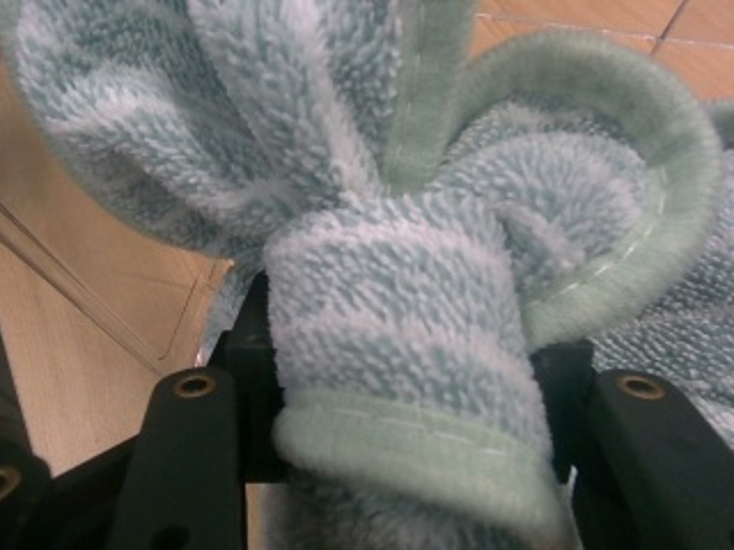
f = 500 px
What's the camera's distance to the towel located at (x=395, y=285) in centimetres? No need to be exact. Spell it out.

Seven centimetres.

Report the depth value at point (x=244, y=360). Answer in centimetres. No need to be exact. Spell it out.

Seven centimetres.

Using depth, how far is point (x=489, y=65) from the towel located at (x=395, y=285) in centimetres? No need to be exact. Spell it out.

Four centimetres.

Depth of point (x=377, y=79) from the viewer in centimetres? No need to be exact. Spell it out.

Seven centimetres.

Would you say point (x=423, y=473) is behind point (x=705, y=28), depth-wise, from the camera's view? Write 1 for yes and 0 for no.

0

